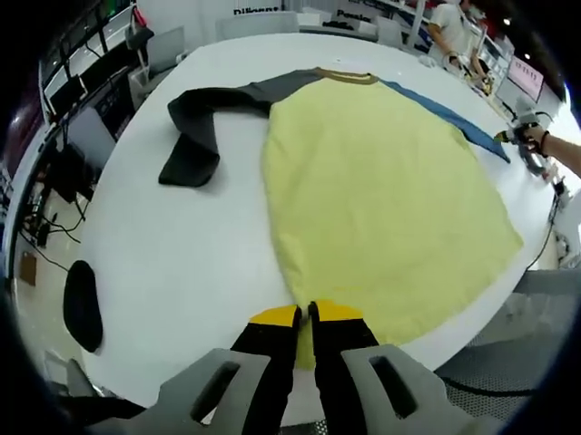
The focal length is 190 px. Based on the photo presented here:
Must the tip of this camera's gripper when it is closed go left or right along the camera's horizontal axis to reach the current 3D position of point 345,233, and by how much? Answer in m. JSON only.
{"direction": "right", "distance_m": 0.042}

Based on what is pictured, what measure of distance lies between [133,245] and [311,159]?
198 millimetres

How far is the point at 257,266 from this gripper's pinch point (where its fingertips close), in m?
0.031

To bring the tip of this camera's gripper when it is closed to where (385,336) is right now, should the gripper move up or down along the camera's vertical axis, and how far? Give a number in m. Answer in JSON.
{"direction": "down", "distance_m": 0.036}

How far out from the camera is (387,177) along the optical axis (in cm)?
17.5

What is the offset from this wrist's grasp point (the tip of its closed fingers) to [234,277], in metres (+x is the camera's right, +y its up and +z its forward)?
(-0.042, 0.006, 0.008)

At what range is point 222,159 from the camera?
185mm

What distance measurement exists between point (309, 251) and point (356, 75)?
37.1cm

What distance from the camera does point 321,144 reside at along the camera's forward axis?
19.1cm

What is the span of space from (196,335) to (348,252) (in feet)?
0.431

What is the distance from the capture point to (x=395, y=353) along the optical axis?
5.2 centimetres

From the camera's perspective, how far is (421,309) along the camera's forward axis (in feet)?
0.378

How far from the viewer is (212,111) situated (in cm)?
22.8

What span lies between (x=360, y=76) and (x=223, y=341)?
460 millimetres

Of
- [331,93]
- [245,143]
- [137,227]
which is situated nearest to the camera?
[137,227]

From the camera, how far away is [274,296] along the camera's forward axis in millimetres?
127

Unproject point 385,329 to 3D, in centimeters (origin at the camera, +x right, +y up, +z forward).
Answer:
(6.5, -8.1, 11.1)

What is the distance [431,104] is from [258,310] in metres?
0.478

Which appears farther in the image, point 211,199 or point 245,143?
point 245,143

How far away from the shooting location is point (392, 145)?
19.8cm

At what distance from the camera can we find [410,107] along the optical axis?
0.844 ft

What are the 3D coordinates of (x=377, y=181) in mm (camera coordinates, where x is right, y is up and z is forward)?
(79, 35, 171)

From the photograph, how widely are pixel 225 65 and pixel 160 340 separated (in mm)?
540

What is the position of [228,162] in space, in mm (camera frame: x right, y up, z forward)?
(-68, 56, 183)

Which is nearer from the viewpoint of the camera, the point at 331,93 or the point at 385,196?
the point at 385,196

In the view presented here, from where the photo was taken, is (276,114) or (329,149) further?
(276,114)

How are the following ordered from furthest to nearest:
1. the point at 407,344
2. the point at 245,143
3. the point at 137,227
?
the point at 245,143
the point at 137,227
the point at 407,344
